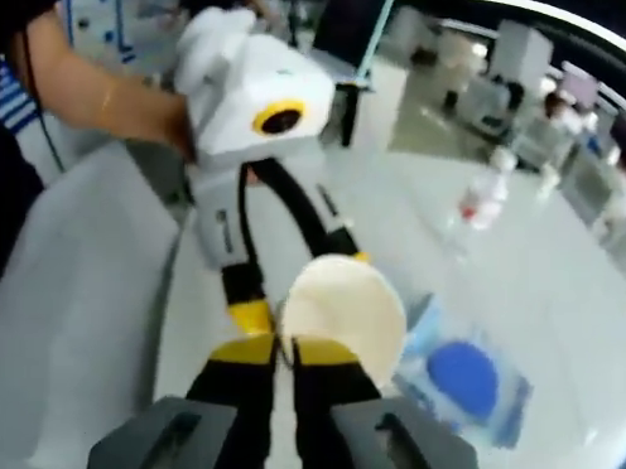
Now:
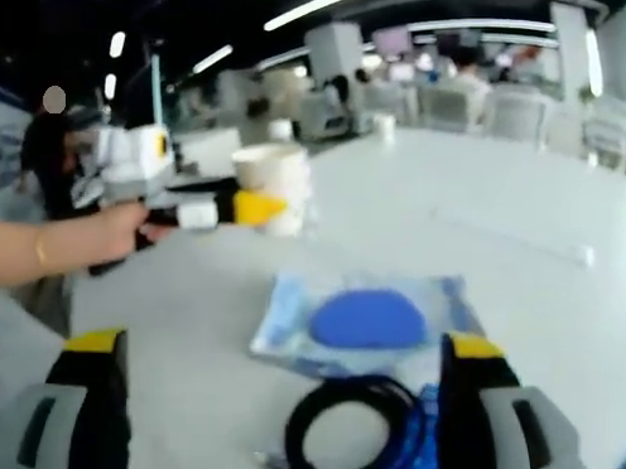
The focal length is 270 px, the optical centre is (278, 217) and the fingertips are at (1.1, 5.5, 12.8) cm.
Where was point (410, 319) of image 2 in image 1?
[489, 398]
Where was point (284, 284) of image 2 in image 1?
[432, 307]
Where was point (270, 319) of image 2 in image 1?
[411, 336]
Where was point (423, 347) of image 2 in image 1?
[481, 424]
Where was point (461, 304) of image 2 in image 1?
[519, 409]
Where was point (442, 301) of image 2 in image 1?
[511, 397]
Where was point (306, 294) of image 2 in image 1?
[438, 326]
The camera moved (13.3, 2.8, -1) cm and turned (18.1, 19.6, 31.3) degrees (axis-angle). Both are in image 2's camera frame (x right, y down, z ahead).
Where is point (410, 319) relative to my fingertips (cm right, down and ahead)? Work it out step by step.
Match in image 1: (489, 398)
Lens distortion: too large to triangulate
Depth ≈ 22.0 cm
Right of the camera ≈ 12.5 cm
Down from the camera ≈ 9.7 cm
Offset = (right, down, depth) − fingertips = (12.5, 9.7, 22.0) − (1.1, 5.5, 12.8) = (11.4, 4.2, 9.2) cm
If I closed now, would that point be between the fingertips? no
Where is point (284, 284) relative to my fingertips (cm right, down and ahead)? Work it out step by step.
Match in image 1: (432, 307)
Lens distortion: too large to triangulate
Depth ≈ 29.2 cm
Right of the camera ≈ 0.7 cm
Down from the camera ≈ 7.4 cm
Offset = (right, down, depth) − fingertips = (0.7, 7.4, 29.2) − (1.1, 5.5, 12.8) = (-0.4, 1.9, 16.4) cm
If I closed now, would that point be between the fingertips? no
